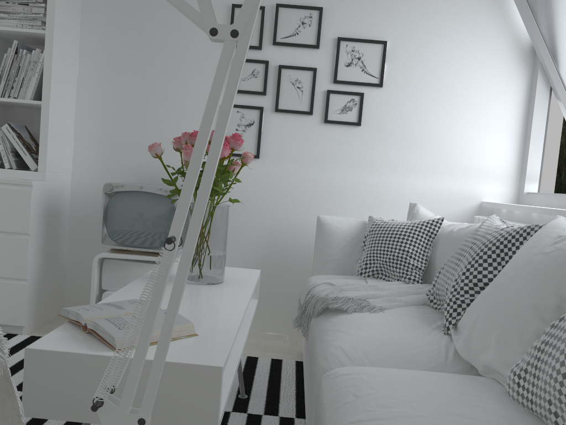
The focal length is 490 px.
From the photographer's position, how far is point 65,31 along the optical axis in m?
2.75

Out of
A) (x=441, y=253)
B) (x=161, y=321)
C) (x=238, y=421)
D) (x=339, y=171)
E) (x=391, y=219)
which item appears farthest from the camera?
(x=339, y=171)

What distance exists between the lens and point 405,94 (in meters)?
2.90

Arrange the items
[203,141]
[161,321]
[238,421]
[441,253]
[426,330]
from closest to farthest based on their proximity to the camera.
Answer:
[203,141], [161,321], [426,330], [238,421], [441,253]

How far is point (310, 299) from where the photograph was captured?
2156 millimetres

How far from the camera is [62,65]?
274 cm

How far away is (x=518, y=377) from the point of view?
1.16 m

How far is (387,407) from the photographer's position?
1111 mm

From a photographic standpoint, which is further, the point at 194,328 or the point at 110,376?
the point at 194,328

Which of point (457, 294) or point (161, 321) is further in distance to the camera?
point (457, 294)

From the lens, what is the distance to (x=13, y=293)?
8.47 feet

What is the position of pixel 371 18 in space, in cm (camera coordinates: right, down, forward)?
(52, -114, 288)

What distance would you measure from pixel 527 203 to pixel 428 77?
92cm

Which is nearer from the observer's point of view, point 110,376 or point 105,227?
point 110,376

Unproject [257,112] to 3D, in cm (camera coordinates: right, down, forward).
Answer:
(-15, -59, 292)

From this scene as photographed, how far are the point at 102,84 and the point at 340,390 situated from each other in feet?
7.89

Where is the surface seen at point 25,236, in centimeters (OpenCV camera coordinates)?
(-135, 12, 257)

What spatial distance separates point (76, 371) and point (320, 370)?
2.45ft

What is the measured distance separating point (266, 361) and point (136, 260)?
88 centimetres

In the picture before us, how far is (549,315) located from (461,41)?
81.6 inches

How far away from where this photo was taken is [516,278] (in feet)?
4.70

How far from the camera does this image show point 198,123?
294 cm

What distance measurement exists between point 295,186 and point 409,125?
767 millimetres
